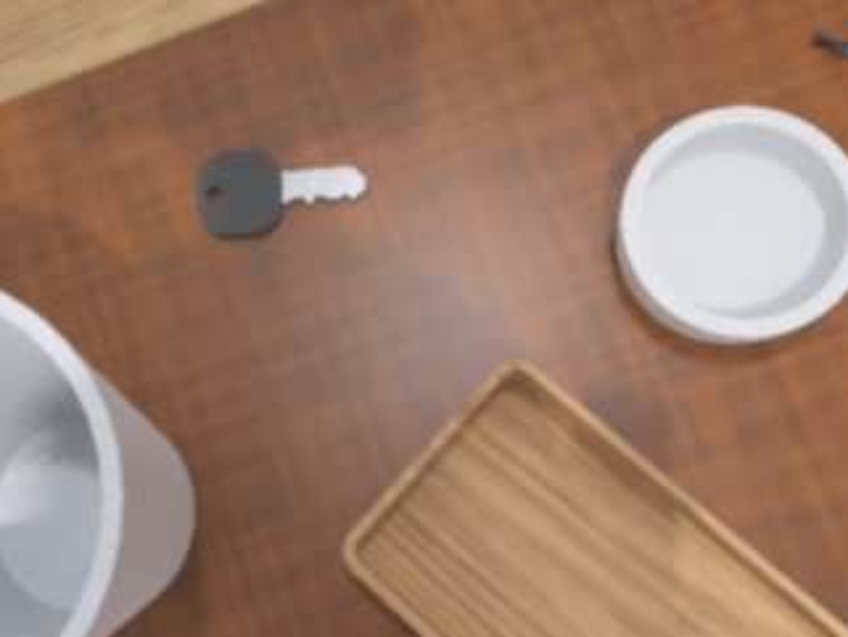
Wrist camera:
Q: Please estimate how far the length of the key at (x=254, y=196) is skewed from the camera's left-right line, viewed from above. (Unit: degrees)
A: About 3 deg.
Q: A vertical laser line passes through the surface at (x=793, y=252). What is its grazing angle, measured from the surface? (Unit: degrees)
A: About 90 deg.
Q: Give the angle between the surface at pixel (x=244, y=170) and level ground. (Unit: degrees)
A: About 0 deg.
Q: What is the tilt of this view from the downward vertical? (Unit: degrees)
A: About 13 deg.
